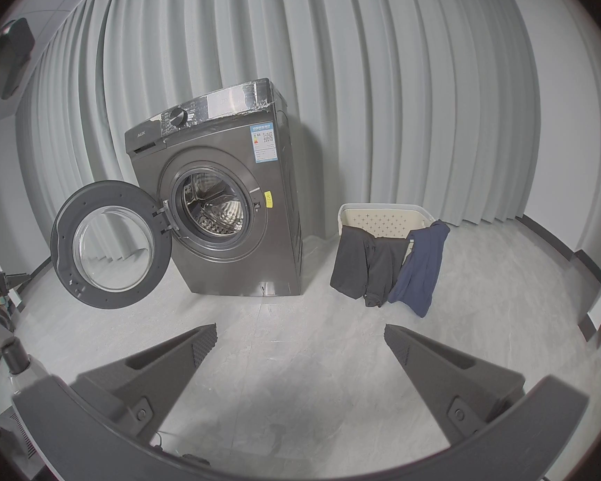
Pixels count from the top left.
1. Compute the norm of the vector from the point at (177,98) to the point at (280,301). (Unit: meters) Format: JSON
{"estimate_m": 1.249}
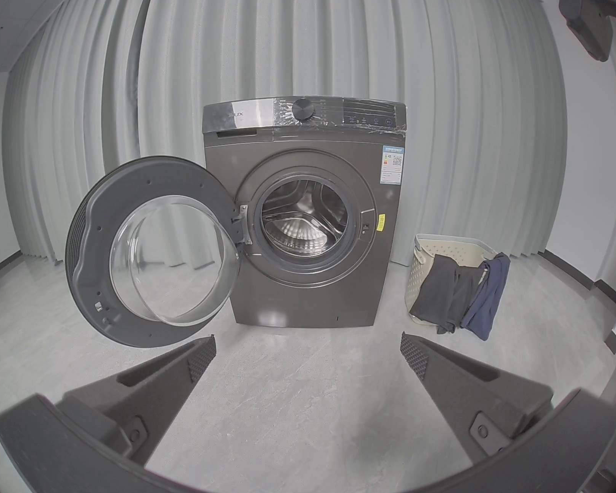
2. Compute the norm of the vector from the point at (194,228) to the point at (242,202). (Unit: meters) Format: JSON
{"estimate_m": 0.199}
